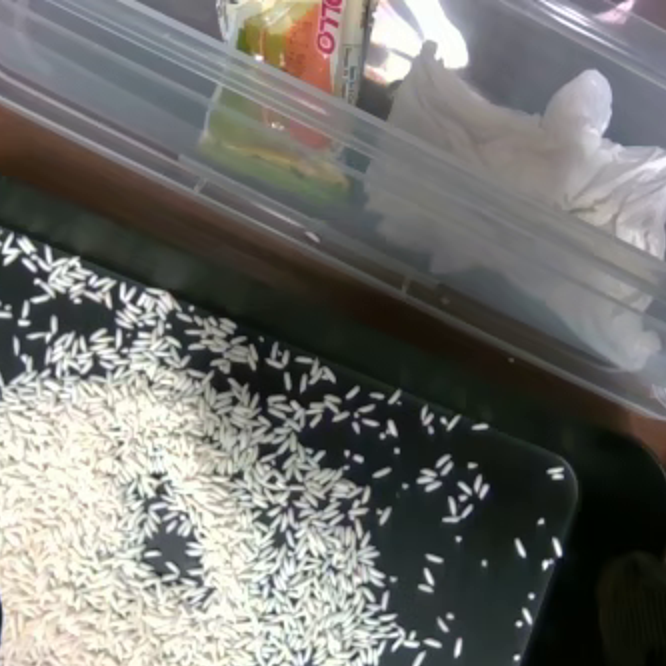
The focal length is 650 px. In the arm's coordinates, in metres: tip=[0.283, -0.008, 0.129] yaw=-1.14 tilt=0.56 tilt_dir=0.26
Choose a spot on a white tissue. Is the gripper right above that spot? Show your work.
White tissue: at (551, 159)
Going straight down, the gripper lands at: (248, 493)
Offset right in the image ≈ 0.096 m
Offset up in the image ≈ 0.112 m
Image right, in the arm's axes = (cos(yaw), sin(yaw)) = (cos(-1.14), sin(-1.14)) = (0.418, -0.909)
Image up, in the arm's axes = (-sin(yaw), cos(yaw)) = (0.909, 0.418)
Move = offset right × image right + offset up × image up = 0.096 × (0.418, -0.909) + 0.112 × (0.909, 0.418) = (0.142, -0.040) m
Target = tip + move = (0.283, -0.008) + (0.142, -0.040) = (0.425, -0.048) m
Length of the move = √(0.142² + (-0.040)²) = 0.148 m
Lined up (within 0.02 m)? 0.148 ≥ 0.02, so no
